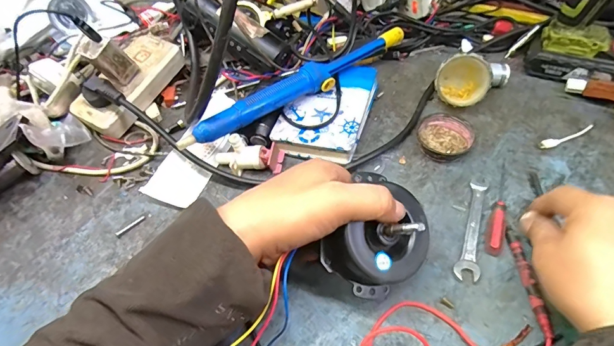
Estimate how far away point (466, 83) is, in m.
0.429
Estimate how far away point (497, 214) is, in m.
0.364
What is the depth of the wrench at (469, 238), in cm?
36.1
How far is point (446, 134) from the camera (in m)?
0.416
